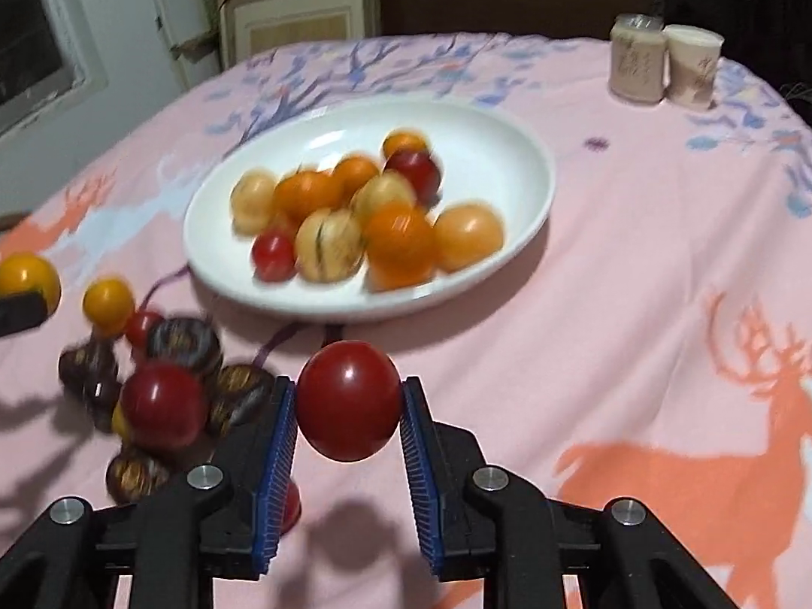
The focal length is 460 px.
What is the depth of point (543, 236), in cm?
28.1
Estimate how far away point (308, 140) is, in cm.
40.0
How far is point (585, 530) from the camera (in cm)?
6.2
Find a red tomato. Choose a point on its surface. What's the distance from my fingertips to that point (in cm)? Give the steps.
Where the fingertips would meet: at (354, 401), depth ≈ 12.9 cm
Red tomato: at (347, 409), depth ≈ 10.4 cm
Forward = object depth − fingertip depth = 10.4 − 12.9 = -2.5 cm
Right of the fingertips ≈ -0.2 cm
Down from the fingertips ≈ -0.5 cm
Distance = √(forward² + right² + down²) = √((-2.5)² + (-0.2)² + (-0.5)²) = 2.6 cm
